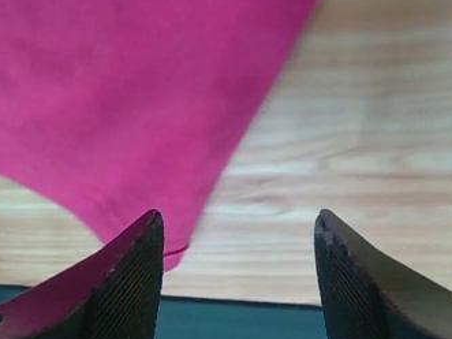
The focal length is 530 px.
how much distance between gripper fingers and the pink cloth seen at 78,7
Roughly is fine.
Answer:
3 in
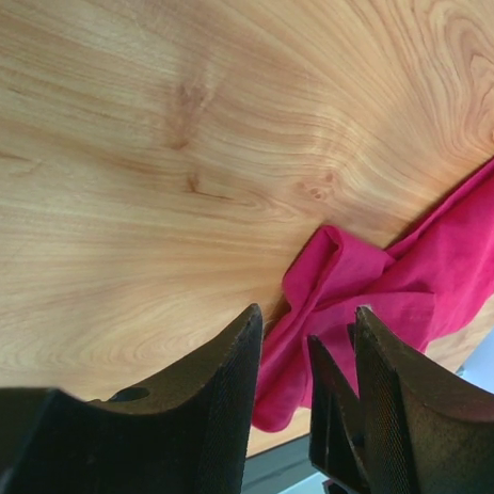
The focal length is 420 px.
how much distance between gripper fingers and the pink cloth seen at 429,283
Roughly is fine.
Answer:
7 in
